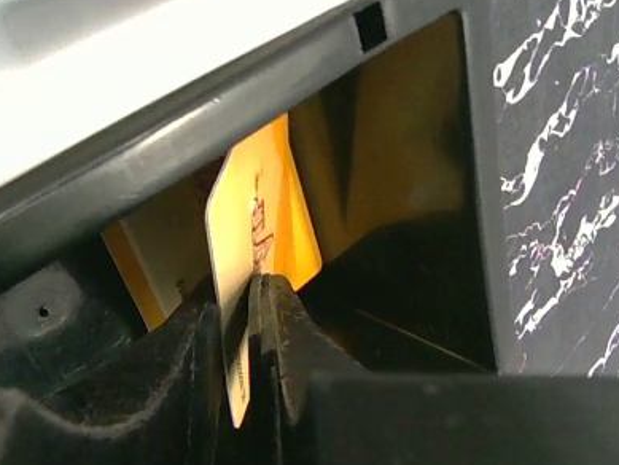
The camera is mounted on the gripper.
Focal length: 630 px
is the black tray seen at (398,287) on the gripper's right side
Write 1 for yes and 0 for no. Answer: 1
Is the target, the white tray seen at (0,64), left or right of where the fingers are? Answer: left
Is the gripper pointing at the gold-orange card seen at (258,204) tightly enough, meaning within 0.04 meters? Write 1 for yes and 0 for no. Answer: 1
